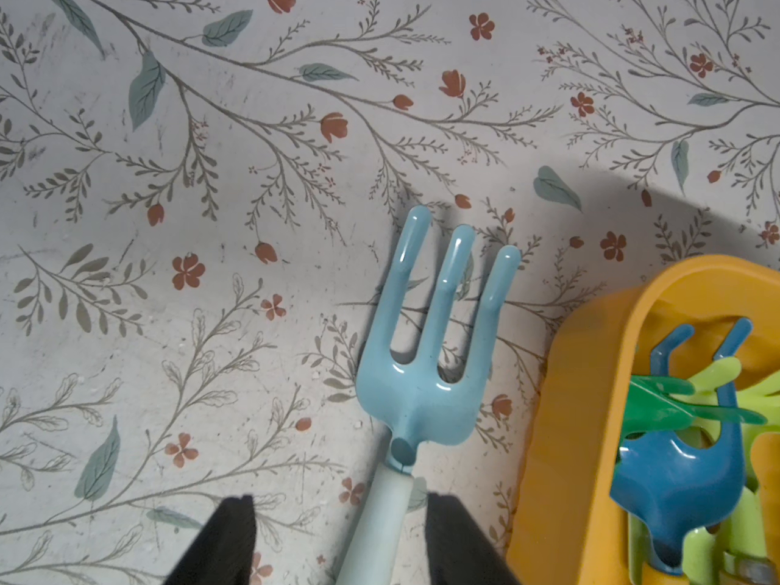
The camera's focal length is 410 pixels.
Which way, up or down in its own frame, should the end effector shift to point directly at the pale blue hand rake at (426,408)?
Down.

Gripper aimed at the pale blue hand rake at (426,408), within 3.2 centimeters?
No.

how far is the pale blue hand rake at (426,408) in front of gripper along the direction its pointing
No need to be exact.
9 centimeters.

